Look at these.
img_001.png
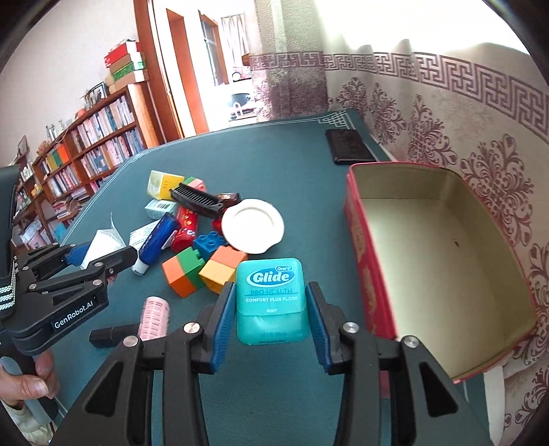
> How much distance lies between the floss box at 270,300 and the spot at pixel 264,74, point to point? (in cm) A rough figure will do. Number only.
60
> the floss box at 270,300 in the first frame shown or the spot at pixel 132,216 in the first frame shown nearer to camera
floss box at 270,300 in the first frame shown
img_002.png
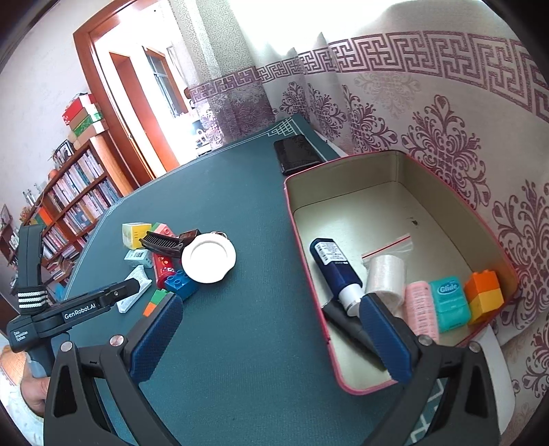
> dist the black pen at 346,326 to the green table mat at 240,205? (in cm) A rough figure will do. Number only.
26
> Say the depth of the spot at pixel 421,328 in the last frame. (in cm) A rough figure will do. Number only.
12
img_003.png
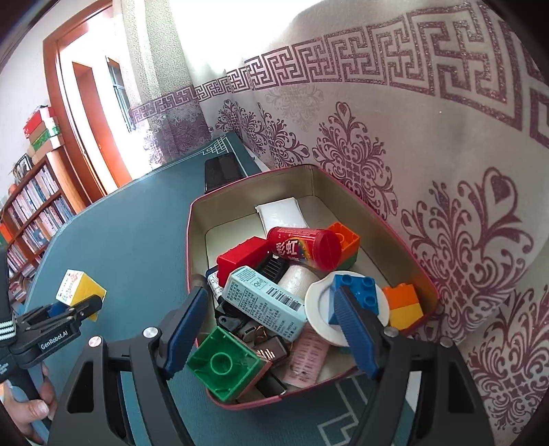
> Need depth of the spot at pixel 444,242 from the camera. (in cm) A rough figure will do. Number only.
10
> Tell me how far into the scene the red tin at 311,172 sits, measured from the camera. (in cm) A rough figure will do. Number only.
28
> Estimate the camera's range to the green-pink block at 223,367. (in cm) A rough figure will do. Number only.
11
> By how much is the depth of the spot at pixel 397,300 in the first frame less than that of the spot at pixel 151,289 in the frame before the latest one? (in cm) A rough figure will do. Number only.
11
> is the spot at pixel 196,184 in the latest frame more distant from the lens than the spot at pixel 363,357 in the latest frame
Yes.
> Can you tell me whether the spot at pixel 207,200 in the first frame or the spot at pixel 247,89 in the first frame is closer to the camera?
spot at pixel 207,200 in the first frame
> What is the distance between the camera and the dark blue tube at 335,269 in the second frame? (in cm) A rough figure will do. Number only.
18
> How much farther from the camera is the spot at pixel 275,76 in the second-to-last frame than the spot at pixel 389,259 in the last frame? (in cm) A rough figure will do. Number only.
28
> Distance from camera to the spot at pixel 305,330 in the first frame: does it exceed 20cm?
No.
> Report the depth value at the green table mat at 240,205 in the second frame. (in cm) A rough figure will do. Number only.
35
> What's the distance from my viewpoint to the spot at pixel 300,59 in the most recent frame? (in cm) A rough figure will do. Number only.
16
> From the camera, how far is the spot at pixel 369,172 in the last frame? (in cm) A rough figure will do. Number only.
18
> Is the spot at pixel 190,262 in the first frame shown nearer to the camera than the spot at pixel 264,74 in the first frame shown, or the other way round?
spot at pixel 190,262 in the first frame shown
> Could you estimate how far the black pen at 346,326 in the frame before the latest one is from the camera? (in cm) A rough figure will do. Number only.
15
